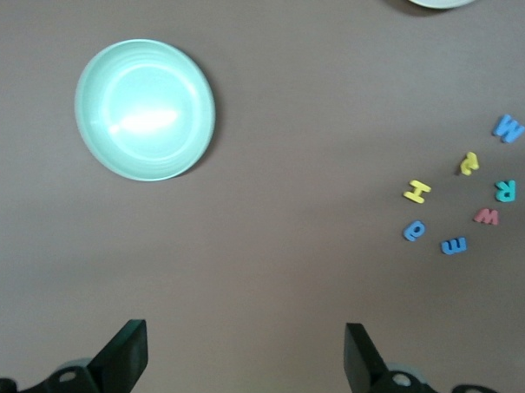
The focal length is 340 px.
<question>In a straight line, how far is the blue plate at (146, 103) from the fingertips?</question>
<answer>17.4 in</answer>
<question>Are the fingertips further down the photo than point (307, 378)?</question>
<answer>no</answer>
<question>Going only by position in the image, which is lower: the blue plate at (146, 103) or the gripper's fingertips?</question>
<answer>the gripper's fingertips</answer>
